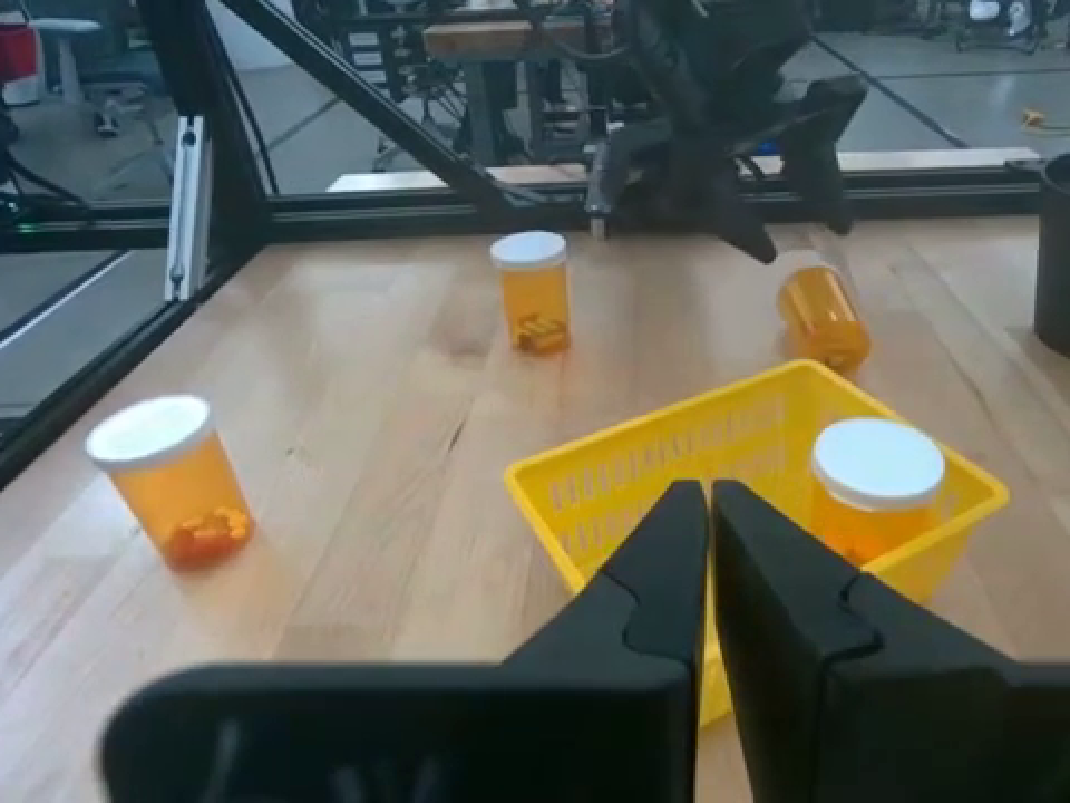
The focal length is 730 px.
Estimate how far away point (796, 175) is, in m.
0.468
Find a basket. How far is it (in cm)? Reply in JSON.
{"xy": [738, 433], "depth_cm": 32.8}
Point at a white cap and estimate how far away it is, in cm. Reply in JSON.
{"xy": [877, 460], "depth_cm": 26.1}
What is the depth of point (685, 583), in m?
0.072
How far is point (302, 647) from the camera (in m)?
0.287
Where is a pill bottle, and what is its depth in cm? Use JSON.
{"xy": [152, 444], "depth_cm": 29.0}
